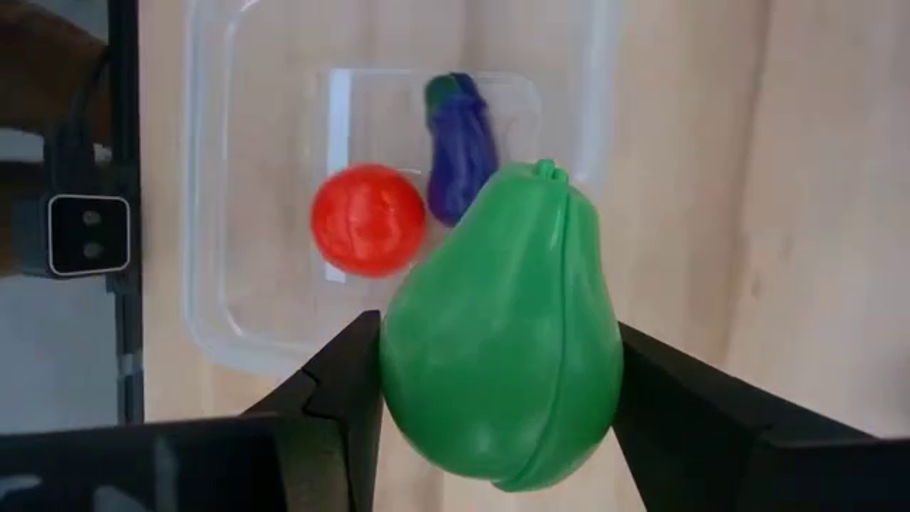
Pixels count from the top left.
Hey, which is nearer the camera, the light green pear-shaped toy or the purple eggplant?

the light green pear-shaped toy

From this photo, how wide is the light green pear-shaped toy? In metres, please.

0.045 metres

need distance the purple eggplant at (x=458, y=131) to the light green pear-shaped toy at (x=501, y=346)
In metres, please.

0.149 metres

